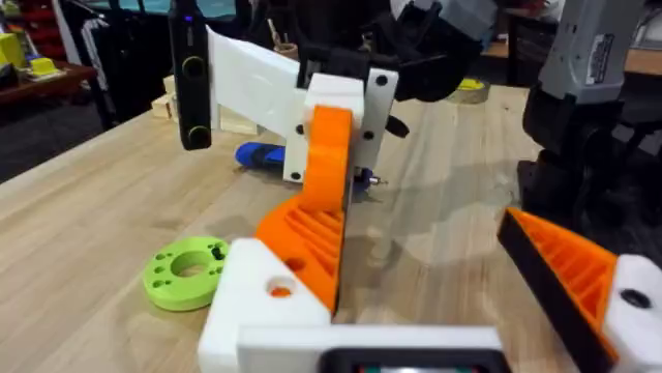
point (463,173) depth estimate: 55.3cm.
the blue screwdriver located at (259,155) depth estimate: 54.1cm.
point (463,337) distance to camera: 12.2cm.
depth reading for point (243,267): 16.7cm.
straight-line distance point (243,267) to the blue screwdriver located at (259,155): 38.9cm.
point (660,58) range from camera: 144.7cm.
